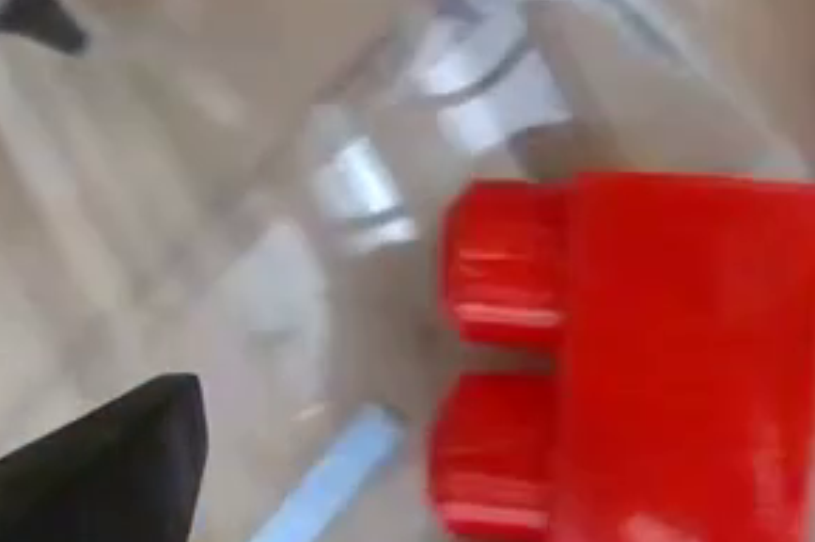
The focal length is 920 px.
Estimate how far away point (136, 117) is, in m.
0.182
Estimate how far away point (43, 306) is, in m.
0.187
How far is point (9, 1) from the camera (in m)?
0.133
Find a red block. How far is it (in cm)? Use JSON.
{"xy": [627, 461], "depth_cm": 13.5}
